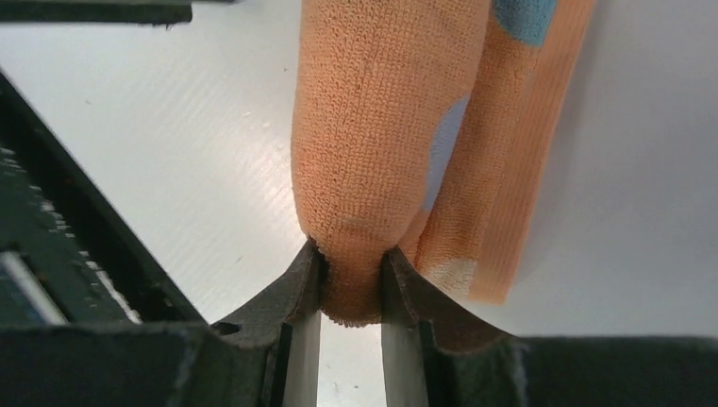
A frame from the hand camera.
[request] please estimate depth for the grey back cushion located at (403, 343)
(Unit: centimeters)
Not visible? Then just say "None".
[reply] None
